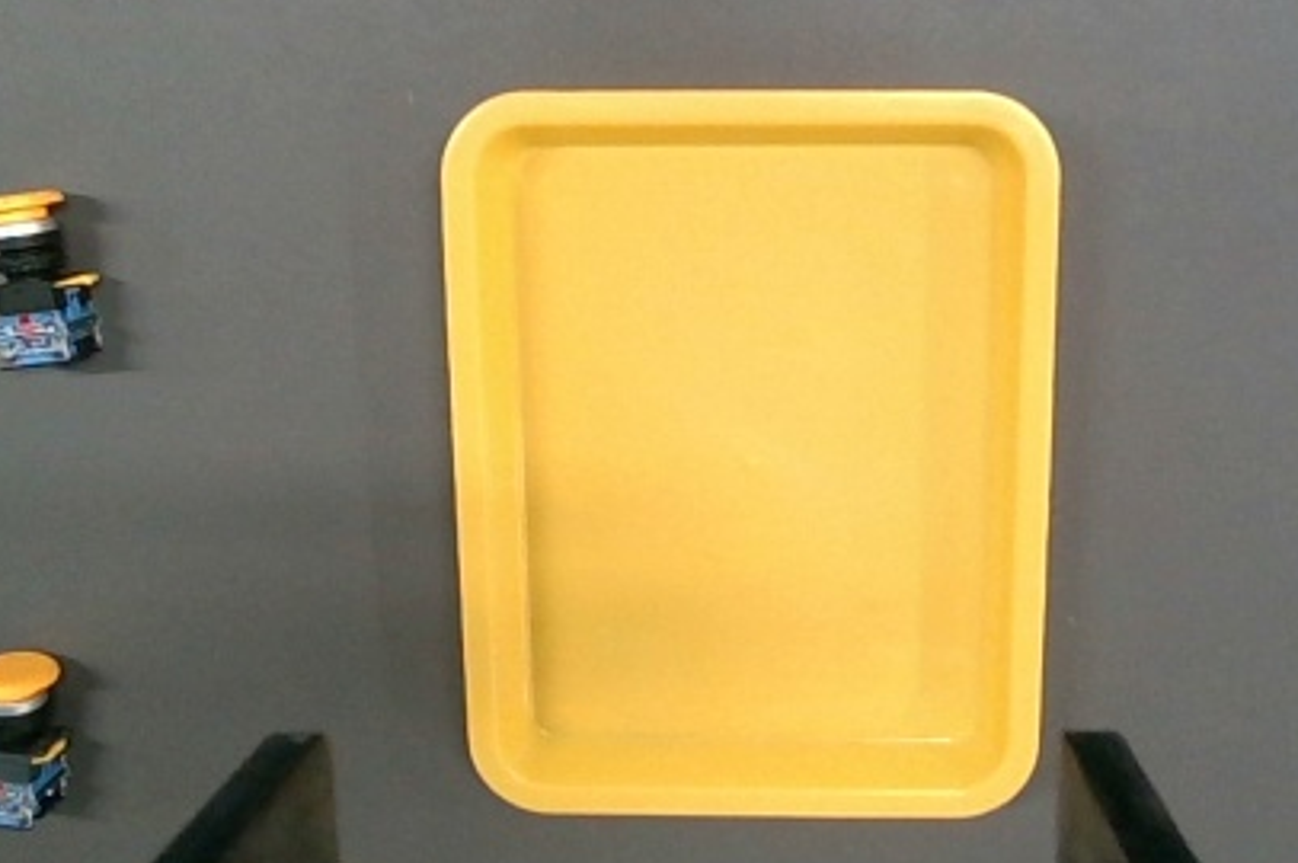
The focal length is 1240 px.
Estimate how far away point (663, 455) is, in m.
0.581
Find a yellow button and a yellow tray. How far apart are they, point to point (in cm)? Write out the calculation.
Yellow button: at (23, 672), depth ≈ 59.5 cm
Yellow tray: at (749, 318), depth ≈ 56.9 cm
Difference in the image plane ≈ 39.2 cm
Depth difference = 59.5 − 56.9 = 2.6 cm
Total distance = √(difference in the image plane² + depth difference²) = √(39.2² + 2.6²) = 39.3 cm
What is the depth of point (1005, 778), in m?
0.580
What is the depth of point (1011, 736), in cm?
57.8
